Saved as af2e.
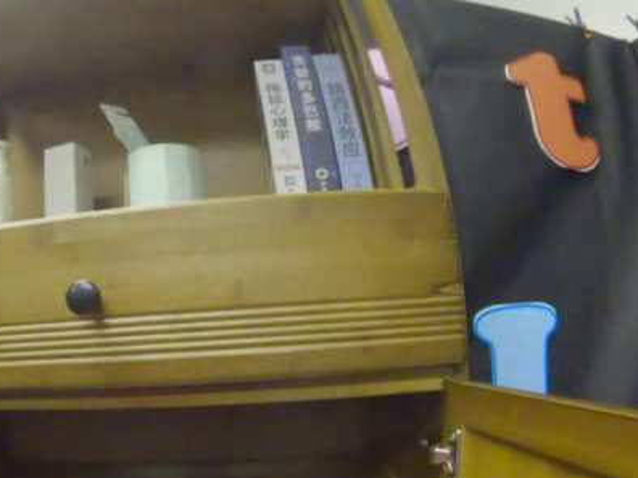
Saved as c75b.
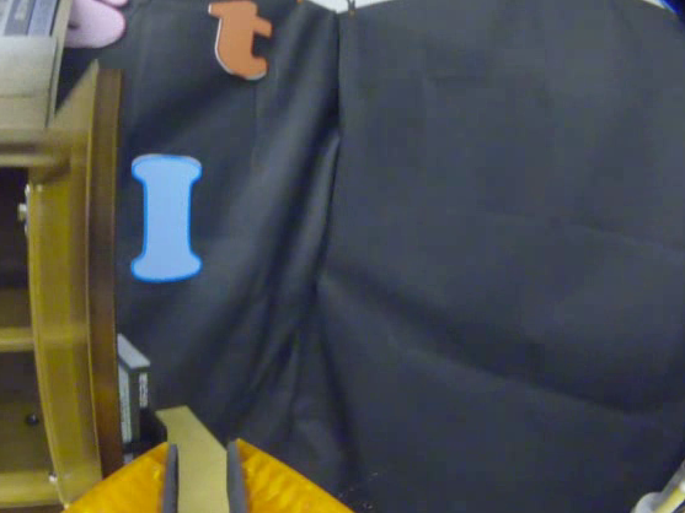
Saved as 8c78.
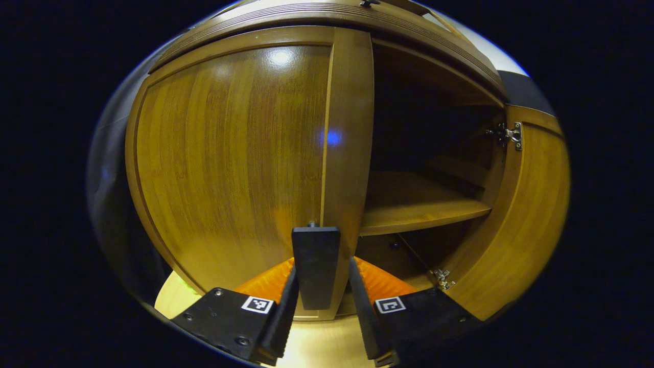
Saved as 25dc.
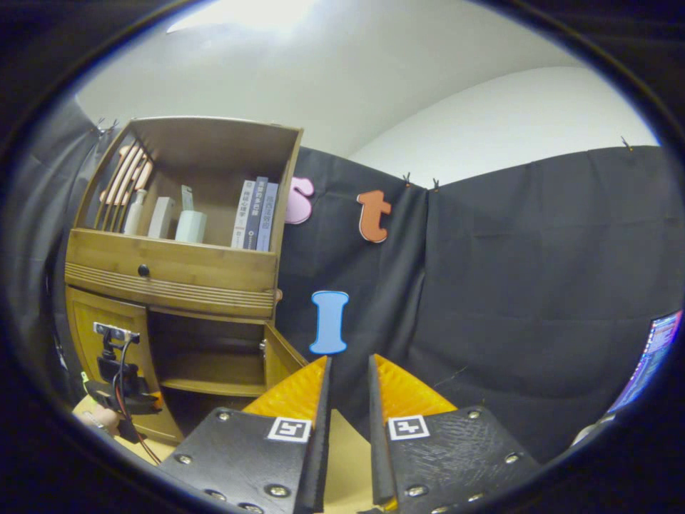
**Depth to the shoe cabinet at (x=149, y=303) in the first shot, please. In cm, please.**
roughly 35.0 centimetres

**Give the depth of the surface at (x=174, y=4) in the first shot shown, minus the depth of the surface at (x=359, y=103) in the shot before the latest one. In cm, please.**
52.6 centimetres

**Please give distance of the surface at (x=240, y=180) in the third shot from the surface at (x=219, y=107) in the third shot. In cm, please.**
roughly 6.3 centimetres

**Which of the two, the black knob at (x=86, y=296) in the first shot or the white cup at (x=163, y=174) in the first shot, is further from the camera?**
the white cup

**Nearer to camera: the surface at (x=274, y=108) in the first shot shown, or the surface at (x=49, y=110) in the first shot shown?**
the surface at (x=274, y=108) in the first shot shown

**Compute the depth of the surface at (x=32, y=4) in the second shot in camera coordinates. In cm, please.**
roughly 34.5 centimetres

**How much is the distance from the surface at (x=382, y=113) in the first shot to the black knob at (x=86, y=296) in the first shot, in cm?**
roughly 38.0 centimetres

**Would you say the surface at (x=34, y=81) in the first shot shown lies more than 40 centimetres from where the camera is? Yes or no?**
yes

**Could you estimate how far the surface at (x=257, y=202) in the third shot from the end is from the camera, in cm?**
roughly 88.6 centimetres

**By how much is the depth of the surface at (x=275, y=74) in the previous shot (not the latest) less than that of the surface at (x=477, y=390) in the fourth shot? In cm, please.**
50.9 centimetres

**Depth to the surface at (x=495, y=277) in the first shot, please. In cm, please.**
roughly 81.8 centimetres

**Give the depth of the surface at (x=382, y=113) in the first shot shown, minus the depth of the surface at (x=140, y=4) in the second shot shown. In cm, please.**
-10.0 centimetres

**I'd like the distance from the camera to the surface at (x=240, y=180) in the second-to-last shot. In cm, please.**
roughly 10.4 centimetres

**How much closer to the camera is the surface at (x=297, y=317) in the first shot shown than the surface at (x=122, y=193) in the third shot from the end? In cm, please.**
33.2 centimetres

